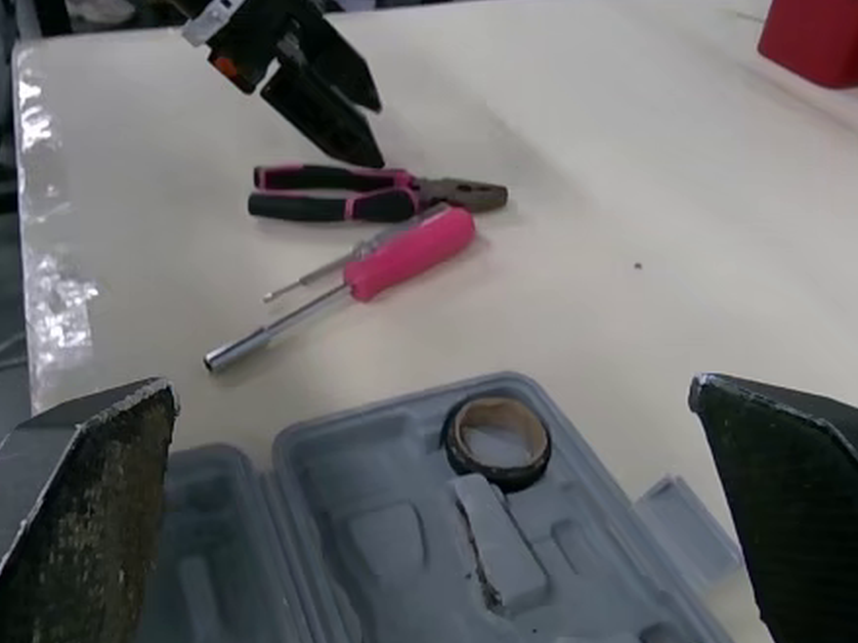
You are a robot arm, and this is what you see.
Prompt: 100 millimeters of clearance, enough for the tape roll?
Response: yes

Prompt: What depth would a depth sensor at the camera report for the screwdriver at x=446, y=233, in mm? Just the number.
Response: 410

